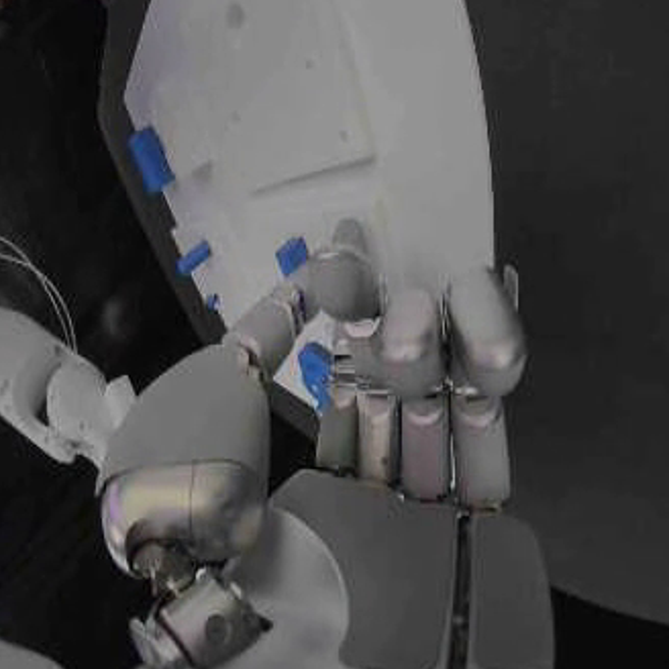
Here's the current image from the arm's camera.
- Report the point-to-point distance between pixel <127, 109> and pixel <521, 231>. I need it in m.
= 0.416
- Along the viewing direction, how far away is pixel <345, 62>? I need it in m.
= 0.096
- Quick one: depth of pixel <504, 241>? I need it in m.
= 0.109
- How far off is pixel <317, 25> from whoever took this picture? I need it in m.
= 0.091
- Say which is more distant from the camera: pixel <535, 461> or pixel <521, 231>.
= pixel <535, 461>
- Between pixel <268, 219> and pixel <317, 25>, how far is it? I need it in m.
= 0.113
